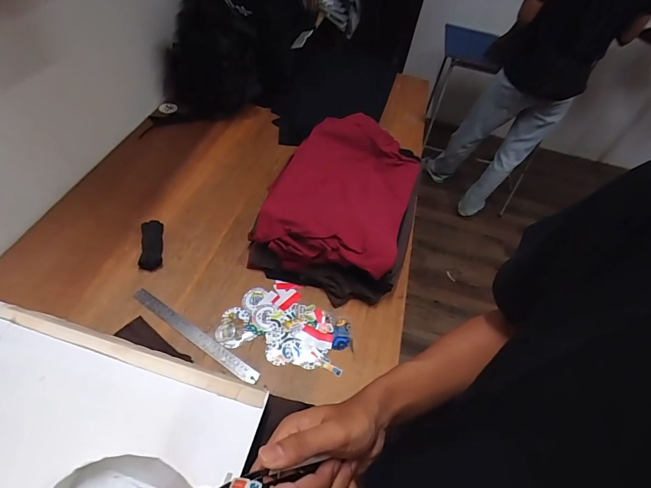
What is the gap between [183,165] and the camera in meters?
1.033

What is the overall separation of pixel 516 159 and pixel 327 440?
2057 mm

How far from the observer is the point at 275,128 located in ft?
3.971

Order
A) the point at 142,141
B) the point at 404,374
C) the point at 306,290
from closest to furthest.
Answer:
the point at 404,374
the point at 306,290
the point at 142,141

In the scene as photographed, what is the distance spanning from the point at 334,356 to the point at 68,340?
46.5cm

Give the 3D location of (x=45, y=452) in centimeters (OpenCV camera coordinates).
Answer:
(-34.7, 25.9, 45.4)

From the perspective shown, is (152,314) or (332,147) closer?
(152,314)

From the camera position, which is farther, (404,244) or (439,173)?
(439,173)

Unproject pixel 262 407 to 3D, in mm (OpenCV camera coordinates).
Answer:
(-91, 237, 530)

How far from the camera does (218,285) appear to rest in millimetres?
834

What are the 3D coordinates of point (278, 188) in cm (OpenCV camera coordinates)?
(-11.6, -13.7, 91.0)

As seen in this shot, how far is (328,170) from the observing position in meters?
1.042

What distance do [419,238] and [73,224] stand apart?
1.617m

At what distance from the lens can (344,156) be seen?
1.062 meters

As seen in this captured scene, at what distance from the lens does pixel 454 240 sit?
2125 mm

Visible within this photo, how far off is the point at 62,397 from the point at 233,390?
224 mm

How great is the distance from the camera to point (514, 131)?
1.879m

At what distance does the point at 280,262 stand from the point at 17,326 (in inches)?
18.62

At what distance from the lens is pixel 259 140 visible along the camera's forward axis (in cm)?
113.8

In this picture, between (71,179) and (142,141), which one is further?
(142,141)

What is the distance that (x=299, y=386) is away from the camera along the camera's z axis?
2.344 ft

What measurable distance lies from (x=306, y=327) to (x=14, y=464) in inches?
19.29

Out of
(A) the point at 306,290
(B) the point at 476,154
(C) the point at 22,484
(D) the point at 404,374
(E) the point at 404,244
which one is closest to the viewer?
(D) the point at 404,374
